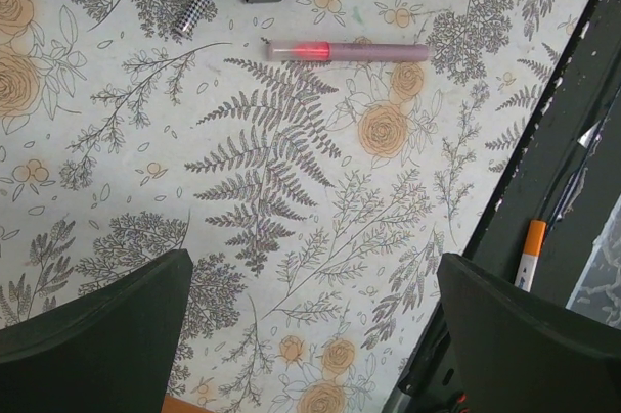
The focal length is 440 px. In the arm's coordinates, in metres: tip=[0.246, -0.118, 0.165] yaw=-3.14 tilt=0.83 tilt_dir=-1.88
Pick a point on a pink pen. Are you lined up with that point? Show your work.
Pink pen: pixel (282, 50)
Spot straight below the gripper: (244, 210)
Error right in the image ≈ 0.024 m
Error up in the image ≈ 0.104 m
Image right, in the arm's axes = (cos(yaw), sin(yaw)) = (cos(-3.14), sin(-3.14)) = (-1.000, -0.002)
Image up, in the arm's axes = (-sin(yaw), cos(yaw)) = (0.002, -1.000)
Move = error right × image right + error up × image up = 0.024 × (-1.000, -0.002) + 0.104 × (0.002, -1.000) = (-0.024, -0.104) m
Goal = tip + move = (0.246, -0.118) + (-0.024, -0.104) = (0.222, -0.222) m
Length of the move = √((-0.024)² + (-0.104)²) = 0.107 m
Lined up (within 0.02 m)? 0.107 ≥ 0.02, so no
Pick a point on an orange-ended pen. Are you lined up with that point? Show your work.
Orange-ended pen: pixel (526, 270)
Spot straight below the gripper: (244, 210)
Error right in the image ≈ 0.236 m
Error up in the image ≈ -0.058 m
Image right, in the arm's axes = (cos(yaw), sin(yaw)) = (cos(-3.14), sin(-3.14)) = (-1.000, -0.002)
Image up, in the arm's axes = (-sin(yaw), cos(yaw)) = (0.002, -1.000)
Move = error right × image right + error up × image up = 0.236 × (-1.000, -0.002) + (-0.058) × (0.002, -1.000) = (-0.236, 0.058) m
Goal = tip + move = (0.246, -0.118) + (-0.236, 0.058) = (0.010, -0.060) m
Length of the move = √((-0.236)² + 0.058²) = 0.243 m
Lined up (within 0.02 m)? 0.243 ≥ 0.02, so no
